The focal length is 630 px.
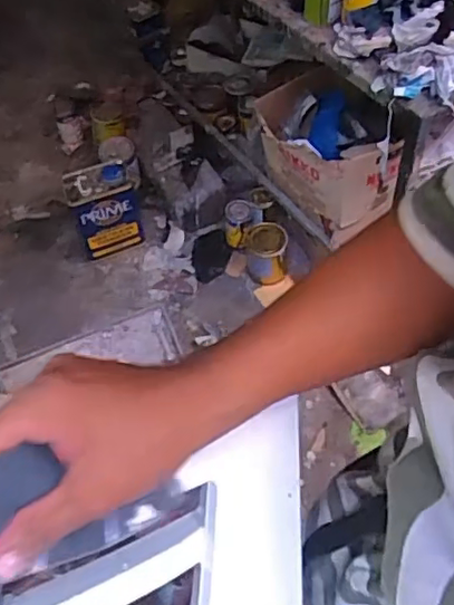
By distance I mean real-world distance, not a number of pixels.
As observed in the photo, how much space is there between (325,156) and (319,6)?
0.312 metres

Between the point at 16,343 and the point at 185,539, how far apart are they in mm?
1246

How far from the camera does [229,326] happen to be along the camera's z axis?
62.30 inches

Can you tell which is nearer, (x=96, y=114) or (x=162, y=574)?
(x=162, y=574)

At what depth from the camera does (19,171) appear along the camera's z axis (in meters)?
1.838

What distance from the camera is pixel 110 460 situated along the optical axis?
350 millimetres

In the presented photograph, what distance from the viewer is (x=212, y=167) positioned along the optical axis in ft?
5.488

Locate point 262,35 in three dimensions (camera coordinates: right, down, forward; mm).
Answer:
(120, -893, 1942)

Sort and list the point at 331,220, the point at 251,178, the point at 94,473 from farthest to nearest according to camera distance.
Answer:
the point at 251,178, the point at 331,220, the point at 94,473

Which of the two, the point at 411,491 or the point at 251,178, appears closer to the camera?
the point at 411,491

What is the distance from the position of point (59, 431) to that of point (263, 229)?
1224mm

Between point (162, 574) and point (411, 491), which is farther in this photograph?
point (162, 574)

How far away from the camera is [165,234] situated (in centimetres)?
170.1

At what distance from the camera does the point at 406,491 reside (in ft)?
1.164

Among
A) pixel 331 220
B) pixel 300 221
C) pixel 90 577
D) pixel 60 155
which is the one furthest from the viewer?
pixel 60 155

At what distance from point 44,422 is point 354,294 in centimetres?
18.6

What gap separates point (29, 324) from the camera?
1.589 meters

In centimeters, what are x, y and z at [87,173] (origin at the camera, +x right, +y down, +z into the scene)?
(-34.5, -32.6, 151.2)

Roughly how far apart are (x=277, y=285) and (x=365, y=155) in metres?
0.465

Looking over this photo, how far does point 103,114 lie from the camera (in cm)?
178.1

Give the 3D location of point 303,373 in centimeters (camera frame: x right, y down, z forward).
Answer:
(4.4, 3.6, 38.0)

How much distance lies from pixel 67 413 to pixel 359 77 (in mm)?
853

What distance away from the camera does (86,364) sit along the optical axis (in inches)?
14.54
